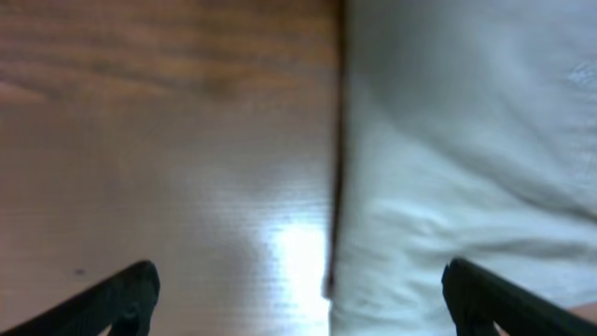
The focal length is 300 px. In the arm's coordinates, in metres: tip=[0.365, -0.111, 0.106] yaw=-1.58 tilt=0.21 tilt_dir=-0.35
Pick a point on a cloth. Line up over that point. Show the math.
Cloth: pixel (471, 183)
Where the gripper would land: (287, 177)
Offset right in the image ≈ 0.129 m
Offset up in the image ≈ -0.006 m
Image right, in the arm's axes = (cos(yaw), sin(yaw)) = (cos(-1.58), sin(-1.58)) = (-0.009, -1.000)
Image up, in the arm's axes = (-sin(yaw), cos(yaw)) = (1.000, -0.009)
Move = offset right * image right + offset up * image up = 0.129 * (-0.009, -1.000) + (-0.006) * (1.000, -0.009) = (-0.007, -0.129) m
Target = tip + move = (0.365, -0.111) + (-0.007, -0.129) = (0.358, -0.240) m
Length of the move = sqrt((-0.007)^2 + (-0.129)^2) = 0.129 m
Lined up already (within 0.02 m)? 0.129 >= 0.02, so no
